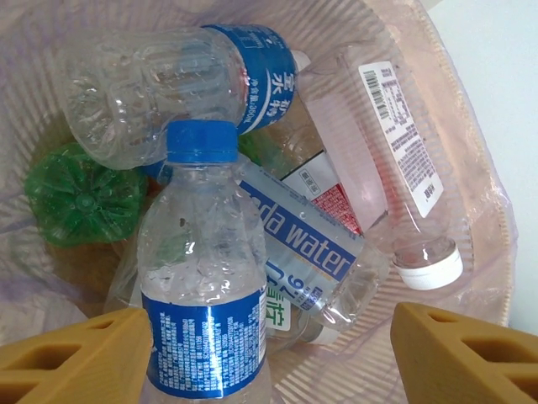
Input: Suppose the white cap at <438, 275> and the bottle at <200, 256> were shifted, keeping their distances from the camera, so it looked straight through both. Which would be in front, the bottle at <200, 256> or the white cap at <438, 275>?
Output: The bottle
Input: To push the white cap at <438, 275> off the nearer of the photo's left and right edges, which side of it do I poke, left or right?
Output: Left
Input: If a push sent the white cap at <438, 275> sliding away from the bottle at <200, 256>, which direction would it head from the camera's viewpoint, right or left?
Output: Right
